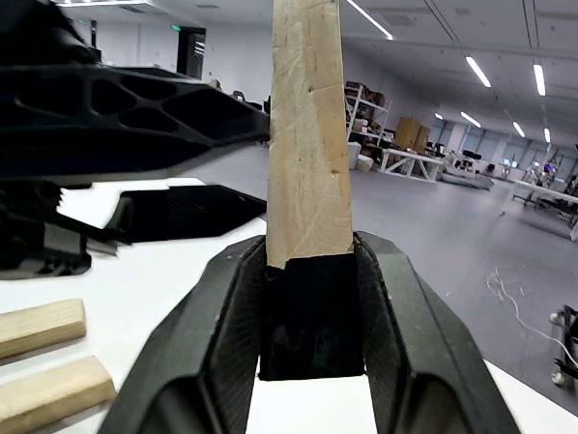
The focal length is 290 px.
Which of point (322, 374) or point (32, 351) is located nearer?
point (322, 374)

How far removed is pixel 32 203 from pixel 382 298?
11.7cm

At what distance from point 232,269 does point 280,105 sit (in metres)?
0.063

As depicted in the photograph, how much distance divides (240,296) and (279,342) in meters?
0.025

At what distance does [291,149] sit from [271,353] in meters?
0.064

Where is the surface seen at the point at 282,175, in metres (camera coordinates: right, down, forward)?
(-0.002, -0.014, 0.097)

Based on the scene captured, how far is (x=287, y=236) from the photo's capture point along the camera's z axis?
0.090 m

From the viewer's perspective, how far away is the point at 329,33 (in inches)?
4.35

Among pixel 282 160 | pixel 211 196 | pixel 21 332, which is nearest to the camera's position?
pixel 282 160

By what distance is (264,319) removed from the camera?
8.4 centimetres

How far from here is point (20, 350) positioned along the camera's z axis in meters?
0.254

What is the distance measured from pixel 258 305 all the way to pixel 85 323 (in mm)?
284

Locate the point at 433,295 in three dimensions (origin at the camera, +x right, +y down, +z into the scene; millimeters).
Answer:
(30, 16, 60)

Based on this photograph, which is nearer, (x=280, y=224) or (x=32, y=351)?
(x=280, y=224)

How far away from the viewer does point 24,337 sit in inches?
9.96

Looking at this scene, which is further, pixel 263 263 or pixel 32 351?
pixel 32 351

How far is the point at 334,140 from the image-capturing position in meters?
0.099

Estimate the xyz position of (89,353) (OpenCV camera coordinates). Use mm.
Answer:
(-182, 125, 273)

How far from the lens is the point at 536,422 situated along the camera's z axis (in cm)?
28.9

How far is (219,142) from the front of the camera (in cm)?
9.7

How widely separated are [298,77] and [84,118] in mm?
68

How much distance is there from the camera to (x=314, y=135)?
0.100 m

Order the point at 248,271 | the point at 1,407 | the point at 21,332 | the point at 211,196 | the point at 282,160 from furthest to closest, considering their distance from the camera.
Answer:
the point at 21,332
the point at 1,407
the point at 211,196
the point at 282,160
the point at 248,271
